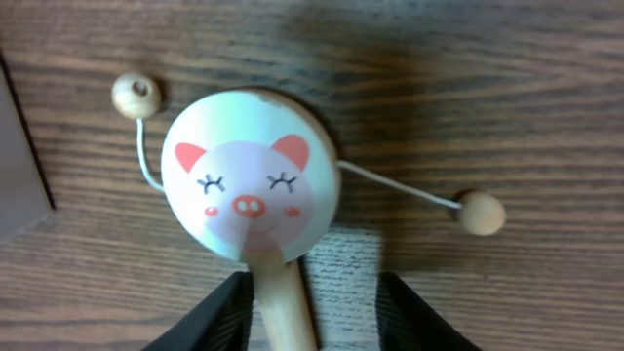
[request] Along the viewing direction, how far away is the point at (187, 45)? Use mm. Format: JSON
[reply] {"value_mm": 83}
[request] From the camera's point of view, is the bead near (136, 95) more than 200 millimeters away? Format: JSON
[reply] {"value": false}
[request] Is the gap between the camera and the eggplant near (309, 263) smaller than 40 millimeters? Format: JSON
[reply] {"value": null}
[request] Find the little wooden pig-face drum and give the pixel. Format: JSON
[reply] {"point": [252, 200]}
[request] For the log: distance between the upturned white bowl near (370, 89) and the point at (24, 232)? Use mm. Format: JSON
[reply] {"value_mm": null}
